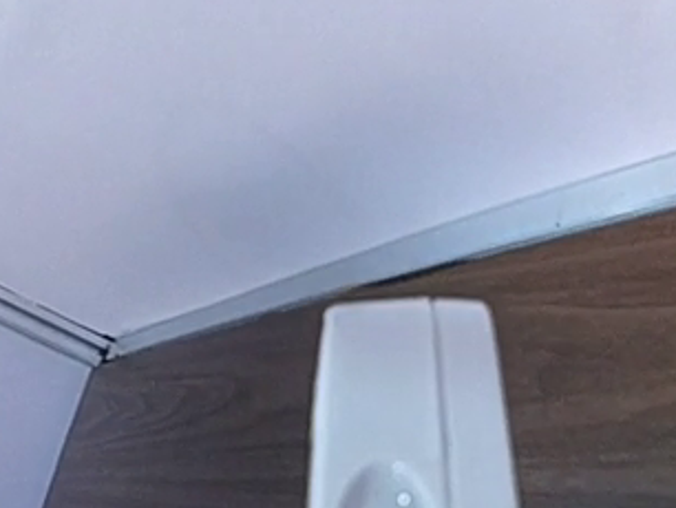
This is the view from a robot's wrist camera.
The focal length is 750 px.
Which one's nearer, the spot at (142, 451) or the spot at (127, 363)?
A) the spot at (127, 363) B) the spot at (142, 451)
B

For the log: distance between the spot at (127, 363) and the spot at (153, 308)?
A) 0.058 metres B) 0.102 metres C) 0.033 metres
A

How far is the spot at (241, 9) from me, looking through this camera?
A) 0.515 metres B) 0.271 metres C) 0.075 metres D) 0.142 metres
B

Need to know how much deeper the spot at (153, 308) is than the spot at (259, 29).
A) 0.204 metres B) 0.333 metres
B

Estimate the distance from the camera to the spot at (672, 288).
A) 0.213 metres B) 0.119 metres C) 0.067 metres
A

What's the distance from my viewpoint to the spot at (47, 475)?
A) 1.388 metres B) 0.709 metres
B

